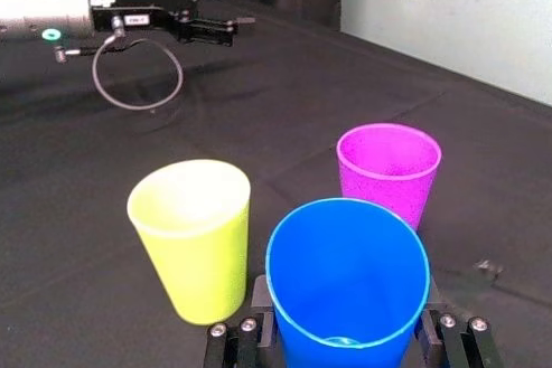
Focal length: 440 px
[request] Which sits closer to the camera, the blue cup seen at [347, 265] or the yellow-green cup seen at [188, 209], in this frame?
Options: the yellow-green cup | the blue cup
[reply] the blue cup
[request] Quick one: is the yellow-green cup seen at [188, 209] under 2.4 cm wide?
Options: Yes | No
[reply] No
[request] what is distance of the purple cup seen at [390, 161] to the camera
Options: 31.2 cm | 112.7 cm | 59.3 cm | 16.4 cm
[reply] 31.2 cm
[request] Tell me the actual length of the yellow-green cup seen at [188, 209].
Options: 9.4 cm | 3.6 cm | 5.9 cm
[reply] 9.4 cm
